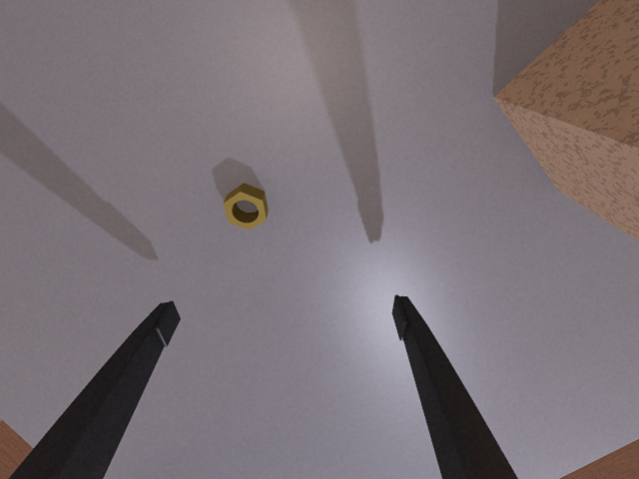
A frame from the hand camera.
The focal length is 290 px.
Prompt: How far does the camera sit from the nut located at (243, 216)? Round it. Don't use digits.
Response: Thirteen centimetres.

Prompt: The surface at (473, 366): less than 9.5 centimetres from camera?
Response: Nope.

Prompt: Find the depth of the surface at (616, 278). Round it. Don't use digits.
Response: Seventeen centimetres.

Prompt: What is the distance between the camera and the surface at (356, 415)? Round it. Don't use digits.
Response: Twenty-six centimetres.

Prompt: I want to know how far the surface at (616, 278) is from the surface at (73, 346). Round it. Don't use digits.
Response: Thirty-three centimetres.

Prompt: I need the actual distance from the nut located at (243, 216) to the surface at (10, 111), not the on-screen one. Round it. Don't use digits.
Response: Nine centimetres.

